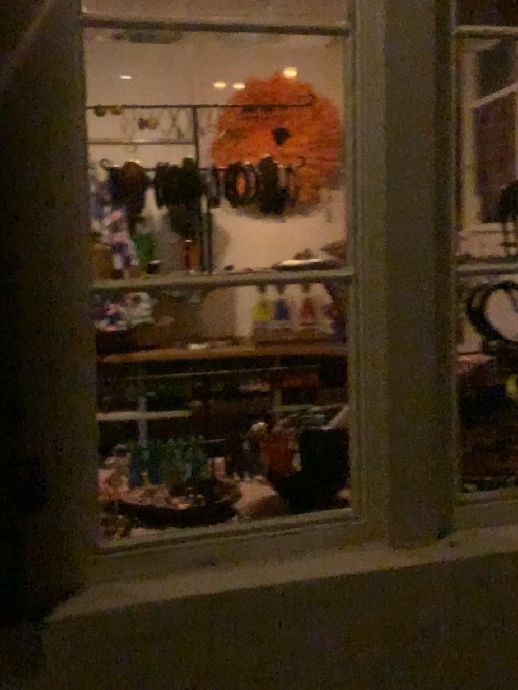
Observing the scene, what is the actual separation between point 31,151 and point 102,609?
78cm

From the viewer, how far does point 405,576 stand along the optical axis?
1.74 m

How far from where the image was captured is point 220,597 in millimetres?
1646

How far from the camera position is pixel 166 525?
176cm

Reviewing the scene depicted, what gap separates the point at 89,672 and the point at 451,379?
870 millimetres

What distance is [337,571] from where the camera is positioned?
1708mm

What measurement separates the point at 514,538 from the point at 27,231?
1097 mm

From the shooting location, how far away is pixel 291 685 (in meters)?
1.70

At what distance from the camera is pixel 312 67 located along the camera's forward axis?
458 centimetres

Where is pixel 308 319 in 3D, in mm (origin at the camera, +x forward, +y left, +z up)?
(4601, -252, 128)

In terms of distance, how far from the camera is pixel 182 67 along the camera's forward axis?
453cm

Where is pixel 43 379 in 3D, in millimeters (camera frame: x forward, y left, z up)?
(1532, 362, -56)

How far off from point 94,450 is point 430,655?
29.6 inches

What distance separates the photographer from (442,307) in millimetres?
1782

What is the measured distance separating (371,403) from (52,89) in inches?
33.2

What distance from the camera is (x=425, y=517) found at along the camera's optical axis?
1.80m

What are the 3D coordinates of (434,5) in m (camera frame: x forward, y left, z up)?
(1.68, -0.34, 0.65)

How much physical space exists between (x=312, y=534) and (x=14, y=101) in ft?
3.16
